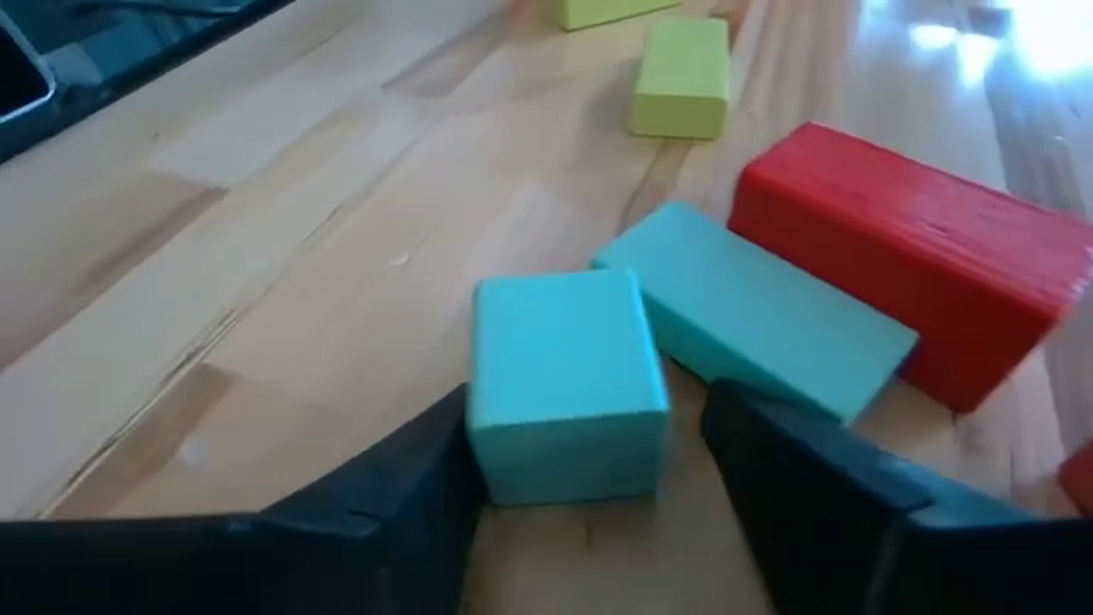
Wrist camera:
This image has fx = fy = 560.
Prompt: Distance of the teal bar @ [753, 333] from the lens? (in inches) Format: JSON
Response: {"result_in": 3.8}

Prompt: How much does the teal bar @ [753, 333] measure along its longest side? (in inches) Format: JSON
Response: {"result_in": 2.1}

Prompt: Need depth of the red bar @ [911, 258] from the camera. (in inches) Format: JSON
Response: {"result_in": 3.6}

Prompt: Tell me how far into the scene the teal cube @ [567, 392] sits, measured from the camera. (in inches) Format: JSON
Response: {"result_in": 3.1}

